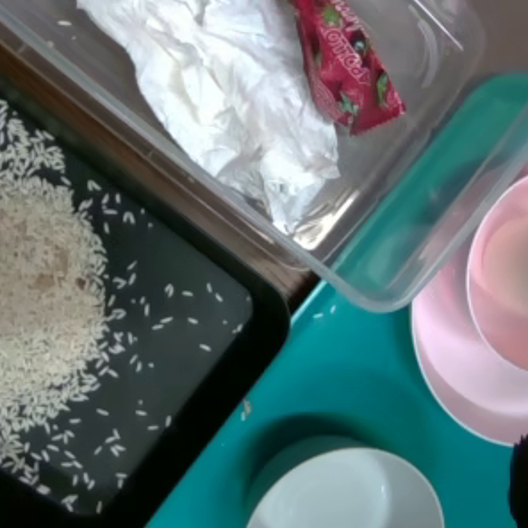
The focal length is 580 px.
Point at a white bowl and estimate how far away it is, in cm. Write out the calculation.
Location: (348, 514)
Edge pixels: (255, 508), (439, 508)
Size in pixels = 439 − 255 = 184 px
True size ≈ 10.8 cm
Depth = focal length × true size ÷ size in pixels = 580 × 10.8 ÷ 184 = 34.0 cm
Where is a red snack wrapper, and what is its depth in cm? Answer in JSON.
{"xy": [355, 97], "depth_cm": 28.8}
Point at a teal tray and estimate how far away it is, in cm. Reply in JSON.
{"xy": [339, 387], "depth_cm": 36.0}
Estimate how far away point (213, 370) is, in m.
0.342
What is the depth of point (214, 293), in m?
0.338
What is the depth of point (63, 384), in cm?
32.5
